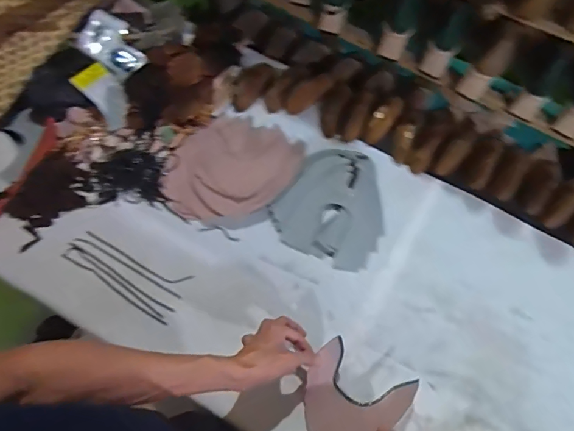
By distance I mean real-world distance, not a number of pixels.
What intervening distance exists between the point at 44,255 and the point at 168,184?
0.25 m

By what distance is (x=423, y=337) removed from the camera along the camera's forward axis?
0.72 metres

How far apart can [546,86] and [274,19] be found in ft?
2.44

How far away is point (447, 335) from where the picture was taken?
71.6cm

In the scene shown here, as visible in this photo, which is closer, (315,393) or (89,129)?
(315,393)

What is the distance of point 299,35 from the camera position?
3.757 feet

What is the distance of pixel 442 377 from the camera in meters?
0.69

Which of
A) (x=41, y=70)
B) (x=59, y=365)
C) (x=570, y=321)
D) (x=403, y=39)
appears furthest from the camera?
(x=41, y=70)

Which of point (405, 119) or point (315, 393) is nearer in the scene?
point (315, 393)

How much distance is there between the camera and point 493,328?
71.4cm

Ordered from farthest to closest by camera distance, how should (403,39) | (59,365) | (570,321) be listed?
(403,39) > (570,321) > (59,365)

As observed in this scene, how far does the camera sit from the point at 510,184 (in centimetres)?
81.9

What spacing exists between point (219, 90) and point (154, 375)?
63.0cm

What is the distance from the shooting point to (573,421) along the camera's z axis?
2.127 ft

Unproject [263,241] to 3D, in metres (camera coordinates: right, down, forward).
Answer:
(-0.042, 0.049, 0.802)

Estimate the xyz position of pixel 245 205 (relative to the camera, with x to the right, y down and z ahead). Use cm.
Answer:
(-7.7, -1.9, 80.9)

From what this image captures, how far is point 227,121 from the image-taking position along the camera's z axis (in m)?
0.92

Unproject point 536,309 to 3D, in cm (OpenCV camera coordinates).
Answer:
(44.1, 16.5, 72.4)

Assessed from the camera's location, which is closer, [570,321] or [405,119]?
[570,321]

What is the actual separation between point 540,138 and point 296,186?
67.1 cm

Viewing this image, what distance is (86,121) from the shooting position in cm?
90.5

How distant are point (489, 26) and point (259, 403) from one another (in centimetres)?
75.5

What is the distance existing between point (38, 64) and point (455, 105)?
98.6cm
